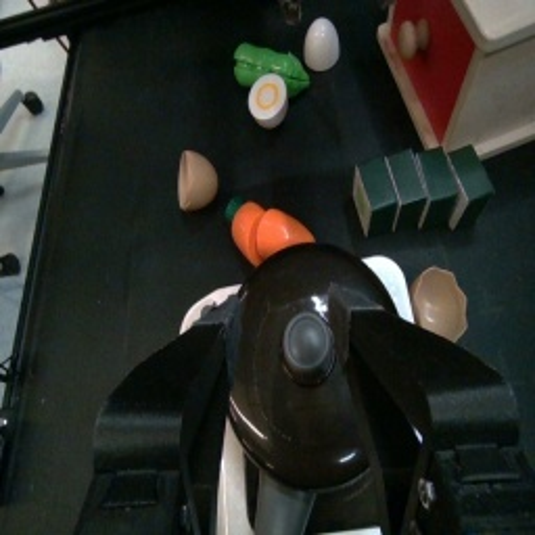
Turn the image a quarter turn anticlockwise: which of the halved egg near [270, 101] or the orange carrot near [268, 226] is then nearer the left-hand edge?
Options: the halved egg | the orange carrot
the halved egg
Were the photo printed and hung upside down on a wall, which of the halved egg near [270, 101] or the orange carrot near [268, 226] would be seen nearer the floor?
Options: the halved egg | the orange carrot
the halved egg
